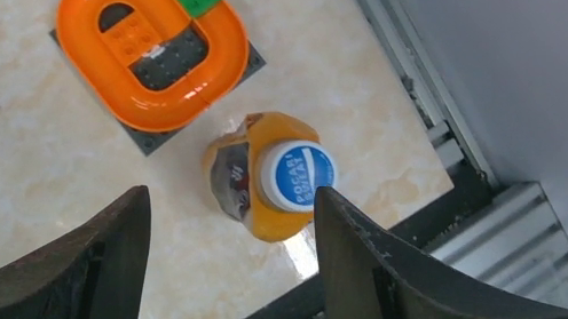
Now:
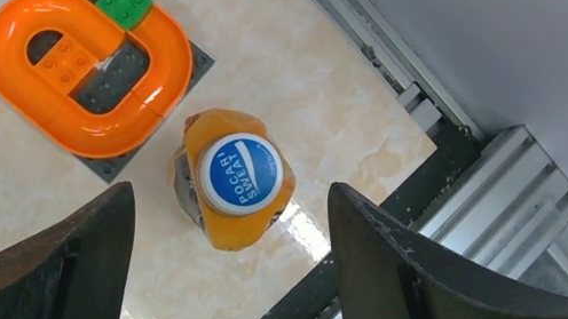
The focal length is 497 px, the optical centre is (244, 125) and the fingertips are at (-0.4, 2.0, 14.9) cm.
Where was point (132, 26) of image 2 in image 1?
[198, 15]
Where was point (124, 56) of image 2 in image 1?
[184, 41]
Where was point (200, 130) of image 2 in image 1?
[265, 129]
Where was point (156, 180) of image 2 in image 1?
[190, 161]
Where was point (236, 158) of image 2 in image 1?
[301, 162]
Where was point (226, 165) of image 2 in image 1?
[291, 166]
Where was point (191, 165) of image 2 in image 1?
[251, 158]
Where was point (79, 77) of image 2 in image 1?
[141, 52]
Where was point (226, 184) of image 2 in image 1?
[287, 183]
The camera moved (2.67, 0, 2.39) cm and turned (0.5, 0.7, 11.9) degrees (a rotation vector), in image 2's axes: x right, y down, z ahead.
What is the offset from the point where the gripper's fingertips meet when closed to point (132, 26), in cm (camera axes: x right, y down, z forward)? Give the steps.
In image 1: (198, 15)
Lens distortion: small
Without the rotation = (198, 15) rotated by (-0.5, -0.7, -11.9) degrees = (171, 32)
Parallax in x = 171 - 132 = 39 px
Pixels from centre = 171 - 244 = -73 px
Depth = (focal length * move right - pixels from centre * move ahead) / parallax = (497 * 2.67 - (-73) * 2.39) / 39 = (1326.99 - (-174.47)) / 39 = 1501.46 / 39 = 38.5 cm
Right of the camera = (x - centre x) * depth / focal length = (132 - 244) * 38.5 / 497 = -8.7 cm
Down from the camera = (y - centre y) * depth / focal length = (26 - 125) * 38.5 / 497 = -7.7 cm
Offset = (right, down, depth) - fingertips = (-8.7, -7.7, 38.5) - (-0.4, 2.0, 14.9) = (-8.3, -9.7, 23.6) cm
Would closing now pinch that exact spot? no
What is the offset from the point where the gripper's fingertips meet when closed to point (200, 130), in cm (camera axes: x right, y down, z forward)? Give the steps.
In image 1: (265, 129)
Lens distortion: small
Without the rotation = (265, 129) rotated by (-0.5, -0.7, -11.9) degrees = (260, 130)
Parallax in x = 260 - 200 = 60 px
Pixels from centre = 260 - 244 = 16 px
Depth = (focal length * move right - pixels from centre * move ahead) / parallax = (497 * 2.67 - 16 * 2.39) / 60 = (1326.99 - 38.24) / 60 = 1288.75 / 60 = 21.5 cm
Right of the camera = (x - centre x) * depth / focal length = (200 - 244) * 21.5 / 497 = -1.9 cm
Down from the camera = (y - centre y) * depth / focal length = (130 - 125) * 21.5 / 497 = 0.2 cm
Offset = (right, down, depth) - fingertips = (-1.9, 0.2, 21.5) - (-0.4, 2.0, 14.9) = (-1.5, -1.8, 6.6) cm
Would closing now pinch that exact spot? no
